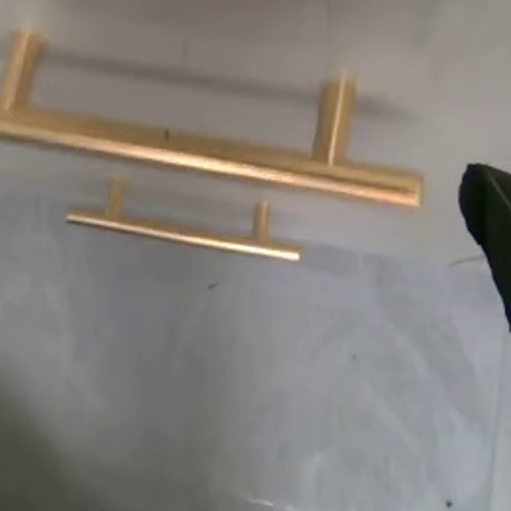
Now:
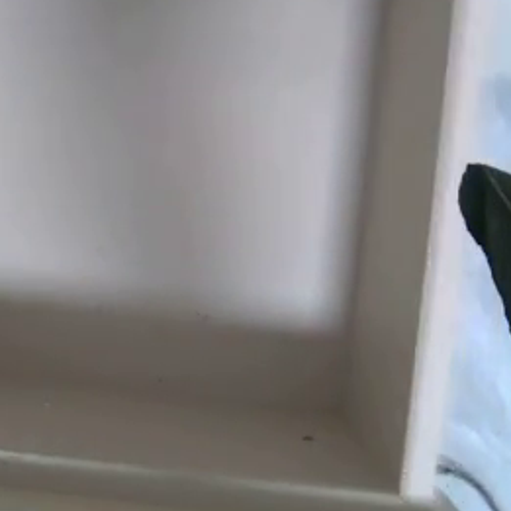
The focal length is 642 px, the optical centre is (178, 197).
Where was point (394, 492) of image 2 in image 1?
out of view
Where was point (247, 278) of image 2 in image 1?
out of view
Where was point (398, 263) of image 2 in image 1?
out of view
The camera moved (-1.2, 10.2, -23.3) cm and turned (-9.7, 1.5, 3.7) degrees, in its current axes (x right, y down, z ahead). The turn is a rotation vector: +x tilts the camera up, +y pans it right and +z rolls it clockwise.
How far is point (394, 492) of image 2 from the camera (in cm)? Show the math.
Same point in image 1: out of view, so can't triangulate
Depth by eye ≈ 34.8 cm
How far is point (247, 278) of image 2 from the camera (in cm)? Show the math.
Same point in image 1: out of view, so can't triangulate
Depth by eye ≈ 47.8 cm
